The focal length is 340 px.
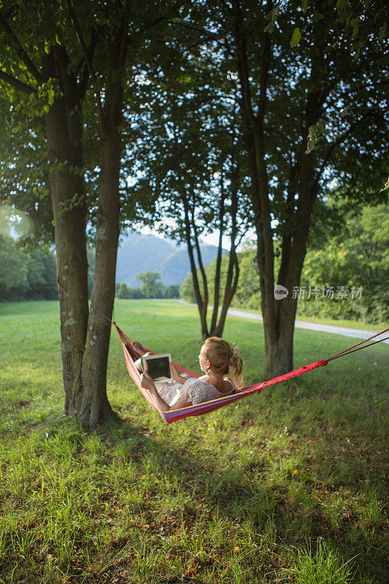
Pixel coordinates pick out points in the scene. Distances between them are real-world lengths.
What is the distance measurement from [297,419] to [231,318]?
12.2m

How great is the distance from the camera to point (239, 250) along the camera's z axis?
27.3 ft

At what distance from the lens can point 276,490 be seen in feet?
8.00

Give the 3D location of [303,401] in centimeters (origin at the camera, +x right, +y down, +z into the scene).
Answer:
(133, 133, 420)

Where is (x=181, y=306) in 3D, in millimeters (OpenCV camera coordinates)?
(-1264, 1370, 33188)

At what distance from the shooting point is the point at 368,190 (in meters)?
6.03

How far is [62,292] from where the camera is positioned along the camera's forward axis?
3357 mm

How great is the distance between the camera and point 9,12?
121 inches

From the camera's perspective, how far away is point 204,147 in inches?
213

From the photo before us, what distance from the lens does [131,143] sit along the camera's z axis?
18.0ft

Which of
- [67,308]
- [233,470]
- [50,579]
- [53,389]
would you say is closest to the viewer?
[50,579]

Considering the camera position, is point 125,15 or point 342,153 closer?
point 125,15

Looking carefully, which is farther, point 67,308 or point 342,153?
point 342,153

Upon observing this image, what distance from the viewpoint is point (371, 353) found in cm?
809

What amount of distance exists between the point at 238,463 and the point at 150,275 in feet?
217

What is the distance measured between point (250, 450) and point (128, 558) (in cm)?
138

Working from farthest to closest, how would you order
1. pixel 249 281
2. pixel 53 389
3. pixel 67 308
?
pixel 249 281 > pixel 53 389 > pixel 67 308

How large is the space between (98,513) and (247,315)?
16.2m

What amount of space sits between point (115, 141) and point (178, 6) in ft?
4.72

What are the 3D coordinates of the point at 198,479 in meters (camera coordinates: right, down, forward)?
(0.03, 1.39, 2.54)

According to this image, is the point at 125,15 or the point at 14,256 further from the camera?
the point at 14,256

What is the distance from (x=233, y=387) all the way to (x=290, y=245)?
10.0 ft

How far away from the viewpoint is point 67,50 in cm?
402
